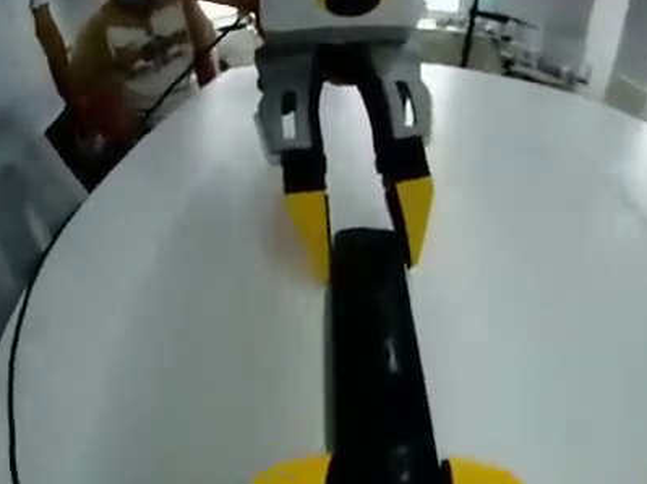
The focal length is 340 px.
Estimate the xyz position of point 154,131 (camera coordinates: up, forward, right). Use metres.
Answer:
(0.155, 0.414, -0.234)

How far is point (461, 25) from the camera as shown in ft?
5.812

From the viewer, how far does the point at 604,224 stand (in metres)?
0.223

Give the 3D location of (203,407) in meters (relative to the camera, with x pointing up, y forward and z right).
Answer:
(-0.072, 0.138, -0.058)

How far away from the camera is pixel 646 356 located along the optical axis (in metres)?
0.127

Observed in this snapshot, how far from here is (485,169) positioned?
284 mm

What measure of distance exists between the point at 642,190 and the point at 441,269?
0.329m

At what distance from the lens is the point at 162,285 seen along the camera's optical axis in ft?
0.647

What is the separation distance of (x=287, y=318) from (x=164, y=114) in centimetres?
99.6

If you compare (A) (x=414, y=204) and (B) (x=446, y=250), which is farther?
(B) (x=446, y=250)

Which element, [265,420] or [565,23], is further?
[565,23]

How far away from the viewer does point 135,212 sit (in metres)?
0.264

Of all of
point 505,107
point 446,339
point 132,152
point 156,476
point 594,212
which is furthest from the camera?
point 505,107

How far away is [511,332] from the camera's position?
154 mm

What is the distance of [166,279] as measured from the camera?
0.201 m

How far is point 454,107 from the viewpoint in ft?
1.361

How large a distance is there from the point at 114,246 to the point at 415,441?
0.804 ft

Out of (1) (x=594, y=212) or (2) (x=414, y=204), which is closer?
(2) (x=414, y=204)

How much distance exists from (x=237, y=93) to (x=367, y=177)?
34.0cm

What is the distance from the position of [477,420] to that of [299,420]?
0.078 m

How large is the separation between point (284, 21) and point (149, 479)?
211mm

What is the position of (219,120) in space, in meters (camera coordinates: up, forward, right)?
(0.155, 0.404, -0.135)

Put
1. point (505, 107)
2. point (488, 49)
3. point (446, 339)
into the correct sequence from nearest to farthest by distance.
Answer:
point (446, 339), point (505, 107), point (488, 49)
